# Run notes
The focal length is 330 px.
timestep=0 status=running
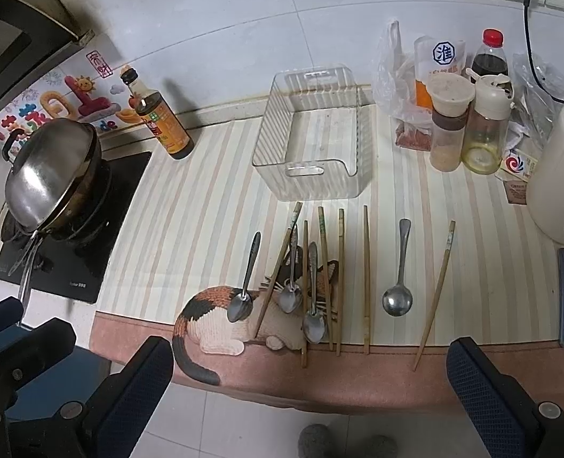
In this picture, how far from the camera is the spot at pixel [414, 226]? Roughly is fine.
0.47m.

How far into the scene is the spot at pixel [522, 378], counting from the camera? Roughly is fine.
0.31m.

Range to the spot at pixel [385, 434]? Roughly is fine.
0.93m.

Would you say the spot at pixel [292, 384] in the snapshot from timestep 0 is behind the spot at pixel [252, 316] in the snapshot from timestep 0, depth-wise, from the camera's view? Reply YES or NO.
NO.

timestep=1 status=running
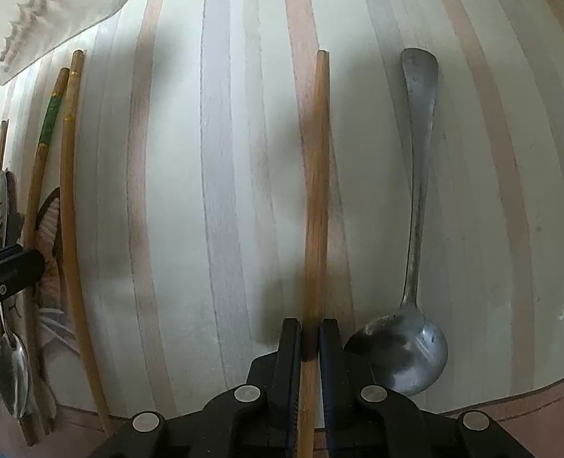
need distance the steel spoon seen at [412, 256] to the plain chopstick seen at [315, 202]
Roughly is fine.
0.04m.

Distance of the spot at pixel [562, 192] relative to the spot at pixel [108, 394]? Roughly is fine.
0.24m.

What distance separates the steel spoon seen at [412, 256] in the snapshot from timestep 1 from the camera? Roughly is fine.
0.12m.

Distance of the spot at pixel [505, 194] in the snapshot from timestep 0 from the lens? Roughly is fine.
0.44m.

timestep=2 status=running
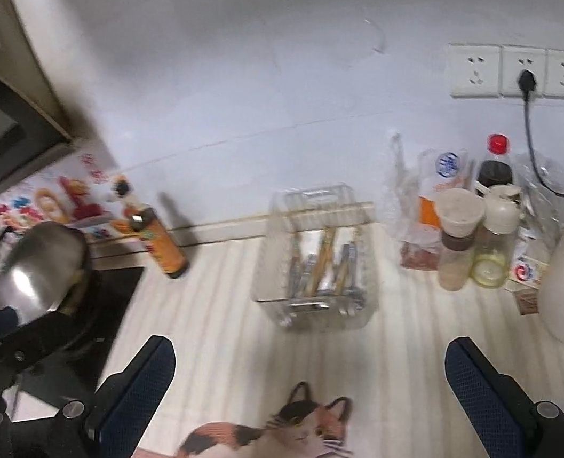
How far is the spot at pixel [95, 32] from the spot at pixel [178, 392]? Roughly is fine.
0.62m.

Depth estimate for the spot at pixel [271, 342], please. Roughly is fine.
0.51m.

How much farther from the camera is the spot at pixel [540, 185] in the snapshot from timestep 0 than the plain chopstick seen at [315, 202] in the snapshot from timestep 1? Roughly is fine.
0.24m.

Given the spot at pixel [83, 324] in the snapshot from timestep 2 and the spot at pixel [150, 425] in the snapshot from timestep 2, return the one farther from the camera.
The spot at pixel [83, 324] in the snapshot from timestep 2.

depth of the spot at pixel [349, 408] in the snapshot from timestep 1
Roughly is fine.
0.07m.

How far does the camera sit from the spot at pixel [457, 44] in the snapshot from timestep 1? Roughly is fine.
0.12m.

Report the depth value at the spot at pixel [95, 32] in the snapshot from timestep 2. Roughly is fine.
0.42m.

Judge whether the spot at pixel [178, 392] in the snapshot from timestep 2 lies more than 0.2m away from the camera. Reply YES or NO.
YES.

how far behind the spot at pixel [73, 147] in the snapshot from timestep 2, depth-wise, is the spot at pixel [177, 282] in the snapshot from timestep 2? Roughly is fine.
0.17m.

